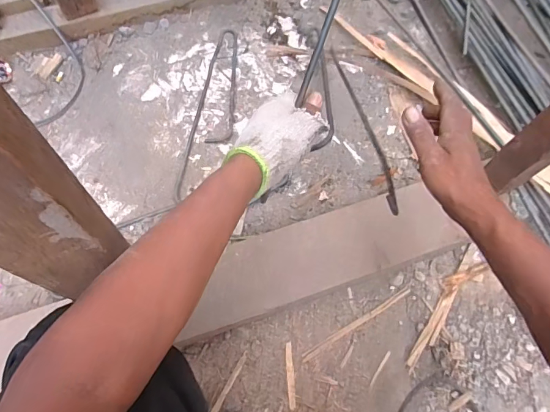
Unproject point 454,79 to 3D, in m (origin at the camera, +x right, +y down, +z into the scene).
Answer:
(0.350, -0.250, 0.779)

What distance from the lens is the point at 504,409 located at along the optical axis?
2.054 feet

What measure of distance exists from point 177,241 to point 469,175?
29.3 cm

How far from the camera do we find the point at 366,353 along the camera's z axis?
0.642m

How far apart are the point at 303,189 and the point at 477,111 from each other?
0.344 metres

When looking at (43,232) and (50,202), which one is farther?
(43,232)

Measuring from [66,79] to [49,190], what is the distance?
719 mm

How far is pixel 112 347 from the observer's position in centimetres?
25.2

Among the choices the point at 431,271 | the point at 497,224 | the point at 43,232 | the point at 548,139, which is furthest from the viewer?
the point at 431,271

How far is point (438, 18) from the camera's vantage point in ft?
3.010

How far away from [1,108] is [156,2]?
77.1 centimetres

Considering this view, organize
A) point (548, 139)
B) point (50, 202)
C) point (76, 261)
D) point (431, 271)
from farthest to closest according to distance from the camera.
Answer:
point (431, 271)
point (548, 139)
point (76, 261)
point (50, 202)

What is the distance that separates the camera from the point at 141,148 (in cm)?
74.3

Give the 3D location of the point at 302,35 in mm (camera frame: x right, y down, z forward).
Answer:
(62, -397, 883)

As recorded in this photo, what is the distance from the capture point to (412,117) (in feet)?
1.377

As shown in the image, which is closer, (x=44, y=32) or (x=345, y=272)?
(x=345, y=272)

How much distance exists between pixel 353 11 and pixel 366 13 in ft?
0.103

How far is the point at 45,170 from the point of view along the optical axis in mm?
213

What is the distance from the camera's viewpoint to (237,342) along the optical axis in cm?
62.8

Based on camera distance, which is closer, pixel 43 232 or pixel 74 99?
pixel 43 232

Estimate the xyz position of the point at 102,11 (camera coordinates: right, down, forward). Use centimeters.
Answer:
(-37.9, -42.6, 79.9)

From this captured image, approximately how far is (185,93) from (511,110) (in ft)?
2.111

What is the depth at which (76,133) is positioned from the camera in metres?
0.753
